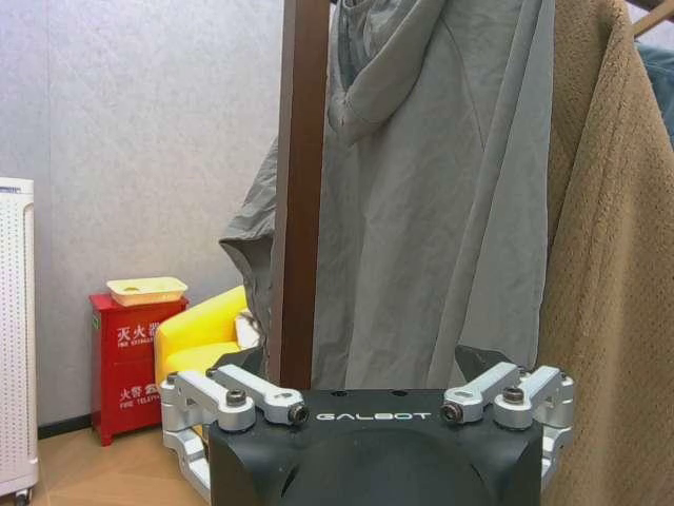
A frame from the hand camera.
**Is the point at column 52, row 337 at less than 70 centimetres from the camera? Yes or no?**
No.

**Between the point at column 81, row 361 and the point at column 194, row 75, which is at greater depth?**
The point at column 194, row 75.

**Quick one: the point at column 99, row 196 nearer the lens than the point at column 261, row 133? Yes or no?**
Yes.

